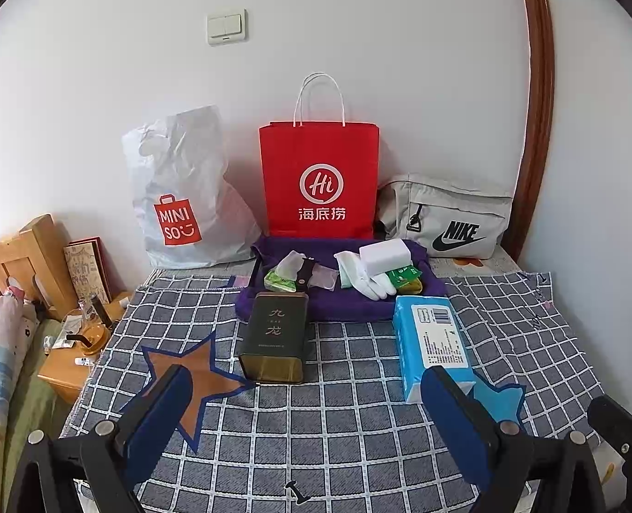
Next: depth of the surface at <96, 411> minus depth of the surface at <463, 425>. Roughly is fine.
196 mm
If you stretched a string from the surface at <233, 507> straight to the surface at <347, 429>, how long would it be? Roughly is fine.
167 mm
What is the distance between the camera and the surface at <147, 100>? Roughly is fine.
522 mm
Say the depth of the surface at <233, 507>. Roughly is fine.
200 mm
Say the depth of the surface at <440, 412>. Roughly is fine.
86 mm
Depth estimate for the surface at <347, 429>, please. Roughly is fine.
293 mm
Where along the depth axis is the surface at <322, 496>, counting from the camera? Roughly is fine.
220 mm
